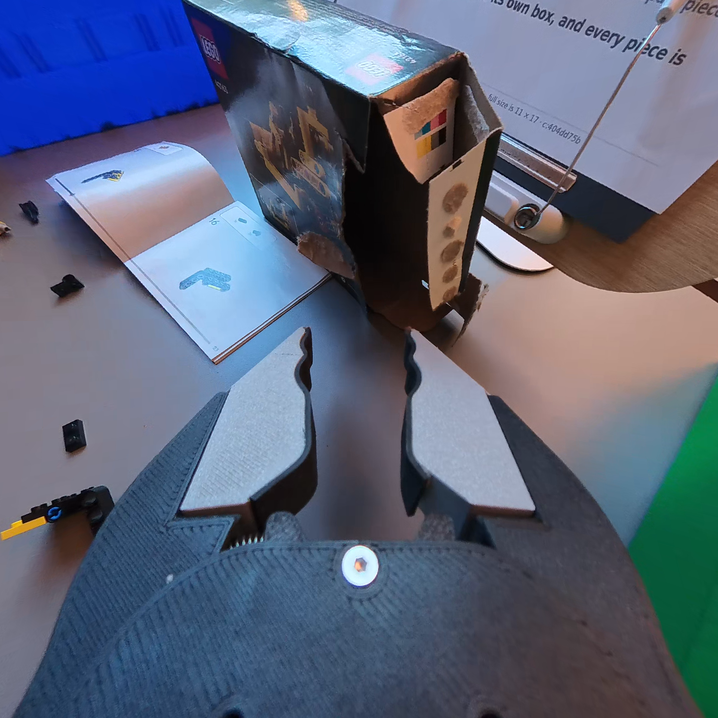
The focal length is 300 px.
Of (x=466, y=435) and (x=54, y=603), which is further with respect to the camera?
(x=54, y=603)

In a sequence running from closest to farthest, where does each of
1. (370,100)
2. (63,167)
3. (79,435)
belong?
1. (370,100)
2. (79,435)
3. (63,167)

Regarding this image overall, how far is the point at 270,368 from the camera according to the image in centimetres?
10.4

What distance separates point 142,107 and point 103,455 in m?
0.36

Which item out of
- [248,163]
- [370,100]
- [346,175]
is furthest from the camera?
[248,163]

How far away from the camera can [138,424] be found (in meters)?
0.17

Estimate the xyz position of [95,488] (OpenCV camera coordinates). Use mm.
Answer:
(-129, 63, 147)

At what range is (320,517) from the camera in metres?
0.15

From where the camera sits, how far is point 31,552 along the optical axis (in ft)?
0.46

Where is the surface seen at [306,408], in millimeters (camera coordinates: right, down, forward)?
(-15, 14, 88)

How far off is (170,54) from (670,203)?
42.3cm

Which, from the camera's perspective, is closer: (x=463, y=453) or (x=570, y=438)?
(x=463, y=453)

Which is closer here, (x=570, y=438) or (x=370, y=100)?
(x=370, y=100)

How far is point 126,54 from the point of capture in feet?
0.91

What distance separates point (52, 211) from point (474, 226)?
0.34m

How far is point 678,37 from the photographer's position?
113 millimetres

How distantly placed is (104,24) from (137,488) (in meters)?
0.41

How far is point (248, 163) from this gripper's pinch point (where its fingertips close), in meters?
0.15

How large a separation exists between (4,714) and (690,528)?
27.2cm

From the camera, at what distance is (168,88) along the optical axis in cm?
31.2

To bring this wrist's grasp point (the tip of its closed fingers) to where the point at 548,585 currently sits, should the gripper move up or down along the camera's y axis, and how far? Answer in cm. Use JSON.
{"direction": "down", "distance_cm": 5.0}

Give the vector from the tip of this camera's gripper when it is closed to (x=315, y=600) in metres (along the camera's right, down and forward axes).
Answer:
(-0.006, 0.051, -0.107)

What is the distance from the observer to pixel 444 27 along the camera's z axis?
0.16 metres

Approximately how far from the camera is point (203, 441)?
0.08 m

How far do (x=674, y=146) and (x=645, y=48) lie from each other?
40 millimetres

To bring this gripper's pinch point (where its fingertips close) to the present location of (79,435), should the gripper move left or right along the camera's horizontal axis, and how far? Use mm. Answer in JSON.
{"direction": "left", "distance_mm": 151}

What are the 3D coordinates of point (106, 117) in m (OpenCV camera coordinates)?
(-0.258, -0.246, 0.307)
